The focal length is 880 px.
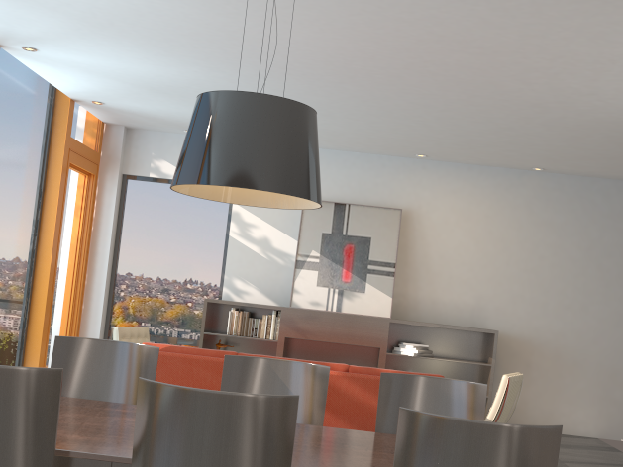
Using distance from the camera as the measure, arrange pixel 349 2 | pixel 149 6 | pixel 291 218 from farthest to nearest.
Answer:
pixel 291 218 → pixel 149 6 → pixel 349 2

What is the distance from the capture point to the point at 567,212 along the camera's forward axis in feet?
34.9

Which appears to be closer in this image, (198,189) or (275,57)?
(198,189)

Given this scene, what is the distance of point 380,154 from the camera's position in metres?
10.8

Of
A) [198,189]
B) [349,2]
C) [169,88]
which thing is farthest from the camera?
[169,88]

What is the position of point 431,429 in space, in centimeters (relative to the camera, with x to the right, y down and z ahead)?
(34, 55, 242)

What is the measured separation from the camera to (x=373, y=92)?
307 inches

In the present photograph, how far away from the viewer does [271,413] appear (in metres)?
2.47

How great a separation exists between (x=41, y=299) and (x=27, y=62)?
259cm

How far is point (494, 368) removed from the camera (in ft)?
32.4

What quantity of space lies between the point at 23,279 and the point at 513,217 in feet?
18.7

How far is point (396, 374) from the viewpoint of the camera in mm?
3910

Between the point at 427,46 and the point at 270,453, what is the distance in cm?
441

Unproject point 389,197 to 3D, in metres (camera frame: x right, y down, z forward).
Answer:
(0.96, -0.44, 10.78)

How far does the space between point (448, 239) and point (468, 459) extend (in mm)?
8429

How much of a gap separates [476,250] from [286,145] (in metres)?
7.87

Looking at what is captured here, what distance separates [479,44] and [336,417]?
2743 mm

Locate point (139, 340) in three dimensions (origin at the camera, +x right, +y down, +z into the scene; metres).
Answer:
(-1.65, 1.03, 8.45)

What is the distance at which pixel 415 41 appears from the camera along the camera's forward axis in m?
6.22

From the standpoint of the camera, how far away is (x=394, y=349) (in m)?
10.0

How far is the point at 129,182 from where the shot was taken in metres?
11.0

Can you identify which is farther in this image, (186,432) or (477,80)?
(477,80)
